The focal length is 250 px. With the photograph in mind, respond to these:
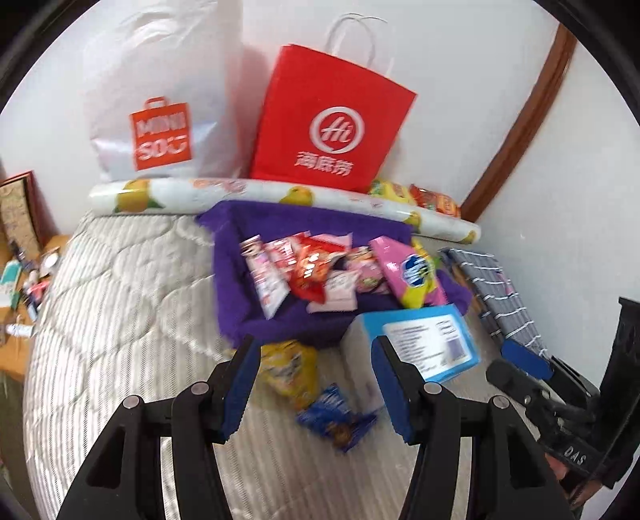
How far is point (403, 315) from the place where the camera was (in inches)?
9.56

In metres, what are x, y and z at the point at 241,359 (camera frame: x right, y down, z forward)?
(-0.031, 0.033, 0.095)

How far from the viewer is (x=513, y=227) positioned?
22.20 inches

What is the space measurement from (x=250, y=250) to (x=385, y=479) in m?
0.291

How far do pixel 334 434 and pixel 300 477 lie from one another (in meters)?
0.051

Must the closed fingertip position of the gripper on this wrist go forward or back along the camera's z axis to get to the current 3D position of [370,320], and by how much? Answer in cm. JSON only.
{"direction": "forward", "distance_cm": 9.6}

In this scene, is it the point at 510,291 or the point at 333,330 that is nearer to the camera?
the point at 333,330

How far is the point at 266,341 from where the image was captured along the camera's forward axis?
20.8 centimetres

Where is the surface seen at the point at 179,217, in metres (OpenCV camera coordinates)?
(-0.203, -0.090, 0.319)

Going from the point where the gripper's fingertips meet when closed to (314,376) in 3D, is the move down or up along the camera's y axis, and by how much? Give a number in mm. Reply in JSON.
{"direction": "down", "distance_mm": 54}

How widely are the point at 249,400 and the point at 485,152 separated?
830 mm

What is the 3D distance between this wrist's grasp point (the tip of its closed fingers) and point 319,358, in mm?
128

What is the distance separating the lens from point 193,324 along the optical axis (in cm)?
22.6

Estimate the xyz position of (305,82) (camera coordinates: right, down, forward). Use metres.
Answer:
(-0.014, -0.273, 0.263)

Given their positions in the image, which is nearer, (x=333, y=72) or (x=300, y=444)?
(x=300, y=444)

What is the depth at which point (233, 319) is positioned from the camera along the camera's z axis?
0.661ft

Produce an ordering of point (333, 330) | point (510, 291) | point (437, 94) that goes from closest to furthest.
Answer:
point (333, 330) → point (437, 94) → point (510, 291)

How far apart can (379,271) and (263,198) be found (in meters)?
0.192

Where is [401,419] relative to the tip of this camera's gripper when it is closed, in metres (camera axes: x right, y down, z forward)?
(0.029, 0.013, -0.061)

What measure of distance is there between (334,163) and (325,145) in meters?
0.039

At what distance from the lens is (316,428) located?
0.190m

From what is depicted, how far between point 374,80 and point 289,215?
258 mm

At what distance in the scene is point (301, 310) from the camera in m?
0.275

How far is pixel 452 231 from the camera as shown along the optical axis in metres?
0.526

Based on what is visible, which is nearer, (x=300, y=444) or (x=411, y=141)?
(x=300, y=444)

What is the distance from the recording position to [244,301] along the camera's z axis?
0.222m

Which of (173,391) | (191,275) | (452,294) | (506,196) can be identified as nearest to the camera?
(173,391)
